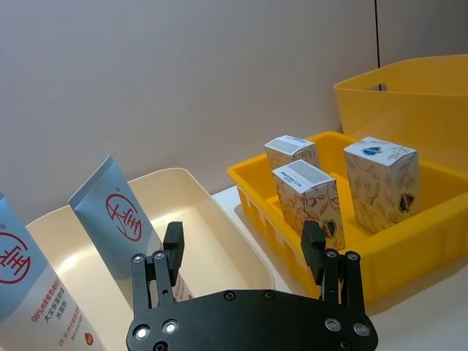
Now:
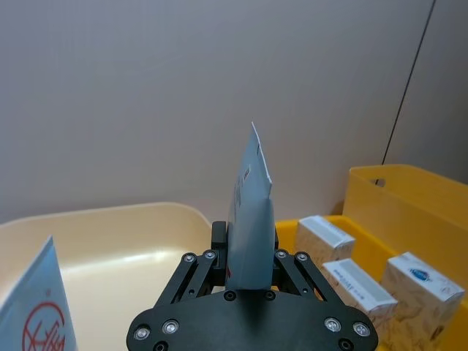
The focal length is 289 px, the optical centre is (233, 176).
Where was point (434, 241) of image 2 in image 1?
[423, 121]
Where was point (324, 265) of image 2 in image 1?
[273, 171]
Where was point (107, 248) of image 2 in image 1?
hidden
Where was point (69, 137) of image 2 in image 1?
[57, 140]
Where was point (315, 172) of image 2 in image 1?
[299, 101]
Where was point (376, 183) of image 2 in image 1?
[380, 89]
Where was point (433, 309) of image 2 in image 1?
[385, 178]
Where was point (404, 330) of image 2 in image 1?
[378, 210]
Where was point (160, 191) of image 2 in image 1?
[151, 163]
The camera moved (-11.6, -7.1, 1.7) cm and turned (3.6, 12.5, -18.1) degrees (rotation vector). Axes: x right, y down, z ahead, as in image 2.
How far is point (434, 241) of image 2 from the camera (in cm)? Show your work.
Same point in image 1: (423, 121)
Lens distortion: small
With the camera's turn undone = (423, 121) rotated by (-3.6, -12.5, 18.1) degrees = (347, 190)
Parallax in x = 347 - 434 = -87 px
Pixels from centre = 347 - 233 = 114 px
Depth = (focal length × move right - pixels from centre × move ahead) / parallax = (289 × (-11.6) - 114 × 1.7) / (-87) = (-3352.4 - 193.8) / (-87) = -3546.2 / (-87) = 40.8 cm
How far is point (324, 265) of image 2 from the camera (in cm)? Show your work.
Same point in image 1: (273, 171)
Lens distortion: small
With the camera's turn undone = (273, 171) rotated by (-3.6, -12.5, 18.1) degrees = (207, 192)
Parallax in x = 207 - 324 = -117 px
Pixels from centre = 207 - 233 = -26 px
Depth = (focal length × move right - pixels from centre × move ahead) / parallax = (289 × (-11.6) - (-26) × 1.7) / (-117) = (-3352.4 - (-44.2)) / (-117) = -3308.2 / (-117) = 28.3 cm
